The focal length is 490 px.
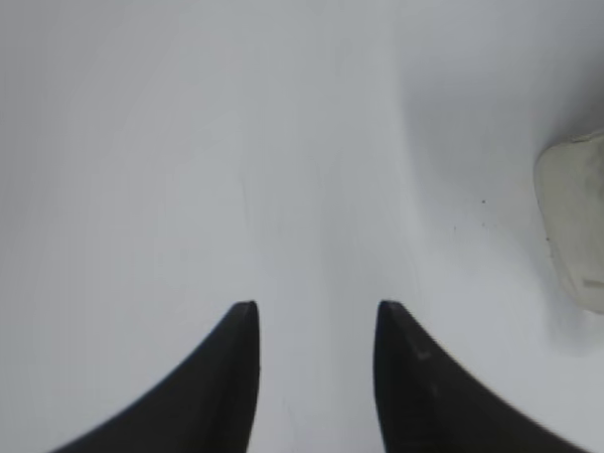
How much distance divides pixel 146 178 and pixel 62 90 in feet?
0.341

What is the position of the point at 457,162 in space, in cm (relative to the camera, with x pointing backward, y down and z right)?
(-39.7, -5.2, 12.7)

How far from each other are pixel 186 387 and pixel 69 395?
1.238 feet

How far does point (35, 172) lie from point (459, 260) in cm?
35.6

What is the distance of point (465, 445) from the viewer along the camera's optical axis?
6.5 centimetres

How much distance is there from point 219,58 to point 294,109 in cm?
7.7

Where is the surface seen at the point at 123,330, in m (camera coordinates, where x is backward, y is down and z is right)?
(-0.402, 0.083, -0.144)

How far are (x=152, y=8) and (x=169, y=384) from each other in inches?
15.89

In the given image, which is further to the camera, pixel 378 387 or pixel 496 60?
pixel 496 60

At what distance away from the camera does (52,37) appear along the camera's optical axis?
41.3cm

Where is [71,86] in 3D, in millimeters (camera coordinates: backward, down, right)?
(-411, -117, -194)

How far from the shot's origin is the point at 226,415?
83 millimetres

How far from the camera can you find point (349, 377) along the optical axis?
0.393 metres

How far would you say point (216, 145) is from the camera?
0.404 meters

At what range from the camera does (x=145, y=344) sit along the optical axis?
0.401 m

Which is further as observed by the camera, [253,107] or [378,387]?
[253,107]

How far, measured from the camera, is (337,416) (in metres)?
0.392

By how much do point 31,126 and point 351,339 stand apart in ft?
1.042

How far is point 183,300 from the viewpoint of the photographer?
40.1cm

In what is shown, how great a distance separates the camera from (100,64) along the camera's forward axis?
0.411 metres
